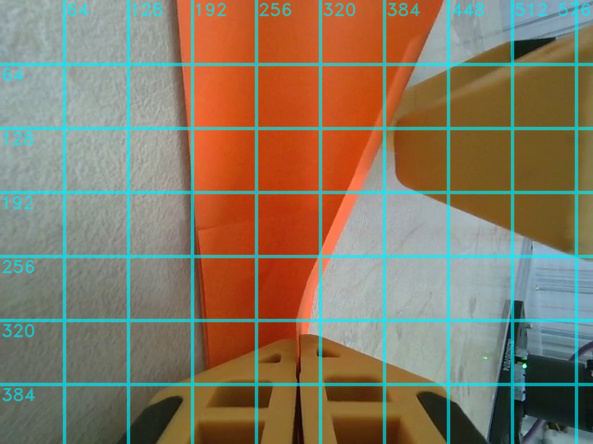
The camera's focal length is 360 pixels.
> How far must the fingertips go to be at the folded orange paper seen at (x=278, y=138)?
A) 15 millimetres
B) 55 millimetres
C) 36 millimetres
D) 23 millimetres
B)
